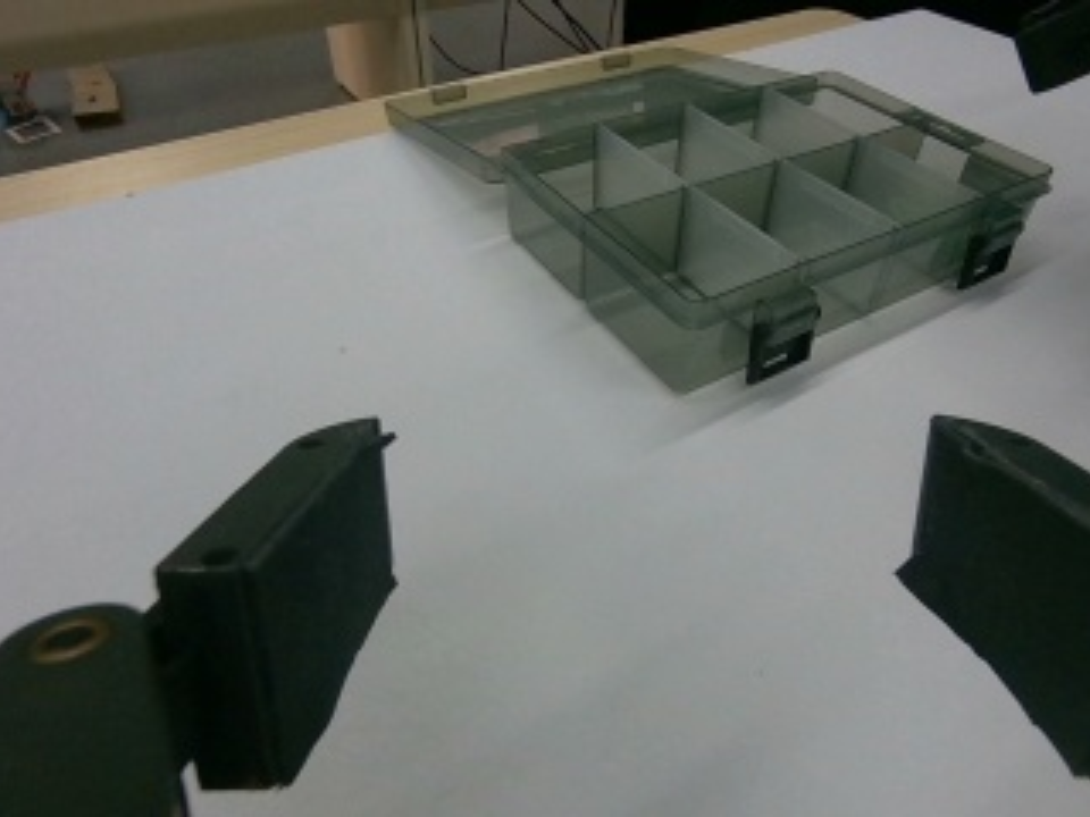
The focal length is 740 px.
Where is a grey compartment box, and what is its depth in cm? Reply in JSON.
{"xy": [679, 134], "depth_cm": 34.3}
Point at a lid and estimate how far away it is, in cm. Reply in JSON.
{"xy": [471, 117], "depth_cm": 41.0}
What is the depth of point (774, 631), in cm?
19.6
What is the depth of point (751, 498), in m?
0.228
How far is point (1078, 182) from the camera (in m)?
0.395
